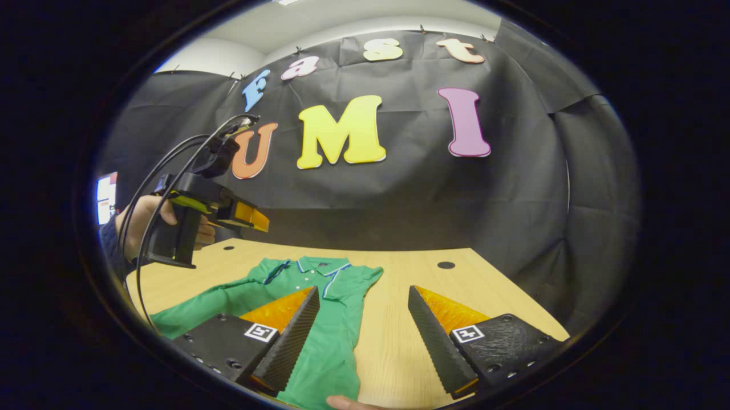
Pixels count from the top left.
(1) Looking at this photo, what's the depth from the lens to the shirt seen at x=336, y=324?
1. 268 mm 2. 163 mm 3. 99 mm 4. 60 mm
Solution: 1
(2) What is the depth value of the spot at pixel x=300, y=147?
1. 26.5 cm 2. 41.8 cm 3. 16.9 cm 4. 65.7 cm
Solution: 4
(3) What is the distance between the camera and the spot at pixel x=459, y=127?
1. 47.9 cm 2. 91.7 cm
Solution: 1
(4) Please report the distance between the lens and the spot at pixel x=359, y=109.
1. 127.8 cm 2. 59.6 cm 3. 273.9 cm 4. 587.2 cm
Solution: 2
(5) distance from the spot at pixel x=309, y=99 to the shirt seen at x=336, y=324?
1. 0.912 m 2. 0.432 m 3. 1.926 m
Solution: 1
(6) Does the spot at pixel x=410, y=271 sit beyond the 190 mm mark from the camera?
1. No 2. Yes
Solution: 2
